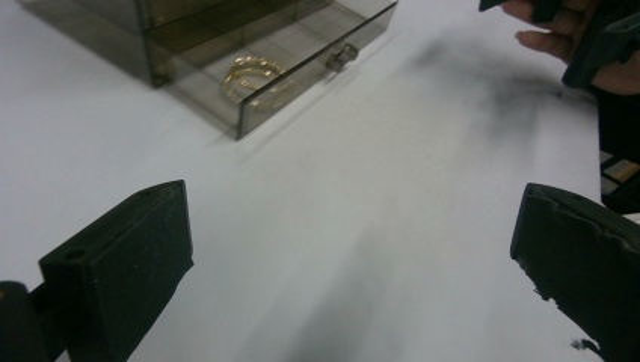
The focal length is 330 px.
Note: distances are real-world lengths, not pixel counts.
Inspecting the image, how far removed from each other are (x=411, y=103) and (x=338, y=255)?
157mm

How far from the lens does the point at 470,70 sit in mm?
325

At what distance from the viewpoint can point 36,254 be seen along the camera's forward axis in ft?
0.456

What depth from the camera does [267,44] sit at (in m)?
0.273

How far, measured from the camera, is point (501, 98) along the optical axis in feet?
0.995

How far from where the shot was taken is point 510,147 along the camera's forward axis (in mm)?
259

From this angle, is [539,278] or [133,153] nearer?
[539,278]

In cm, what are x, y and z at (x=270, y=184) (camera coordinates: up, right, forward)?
(-0.2, -2.8, 18.7)

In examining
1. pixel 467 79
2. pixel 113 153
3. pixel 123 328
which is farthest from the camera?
pixel 467 79

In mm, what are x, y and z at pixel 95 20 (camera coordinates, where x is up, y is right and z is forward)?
(99, -138, 200)

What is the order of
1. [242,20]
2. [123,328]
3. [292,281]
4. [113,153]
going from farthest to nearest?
[242,20] → [113,153] → [292,281] → [123,328]

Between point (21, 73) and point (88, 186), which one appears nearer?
point (88, 186)

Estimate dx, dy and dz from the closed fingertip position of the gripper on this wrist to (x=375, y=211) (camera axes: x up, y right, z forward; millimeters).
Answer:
(-16, 22, 79)

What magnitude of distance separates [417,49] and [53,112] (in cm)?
30.3

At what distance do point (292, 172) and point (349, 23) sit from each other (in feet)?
0.691

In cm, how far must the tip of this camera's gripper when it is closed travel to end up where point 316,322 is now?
7.0

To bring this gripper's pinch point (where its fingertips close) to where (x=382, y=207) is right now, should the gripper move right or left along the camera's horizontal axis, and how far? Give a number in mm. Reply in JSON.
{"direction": "right", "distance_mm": 27}

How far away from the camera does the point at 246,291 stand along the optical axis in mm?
147

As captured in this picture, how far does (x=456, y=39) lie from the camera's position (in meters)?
0.364

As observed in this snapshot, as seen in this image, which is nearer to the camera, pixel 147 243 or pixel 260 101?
pixel 147 243

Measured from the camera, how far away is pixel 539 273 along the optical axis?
0.252ft

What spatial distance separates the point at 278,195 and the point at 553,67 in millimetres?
373

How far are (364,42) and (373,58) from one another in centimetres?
1.6

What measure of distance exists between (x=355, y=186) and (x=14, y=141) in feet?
0.608

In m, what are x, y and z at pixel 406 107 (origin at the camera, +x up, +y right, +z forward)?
(0.059, 0.069, 0.262)

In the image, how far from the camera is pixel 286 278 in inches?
6.09

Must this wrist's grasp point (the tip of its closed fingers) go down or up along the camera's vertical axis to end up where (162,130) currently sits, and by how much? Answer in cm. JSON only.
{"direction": "up", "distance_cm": 3.2}
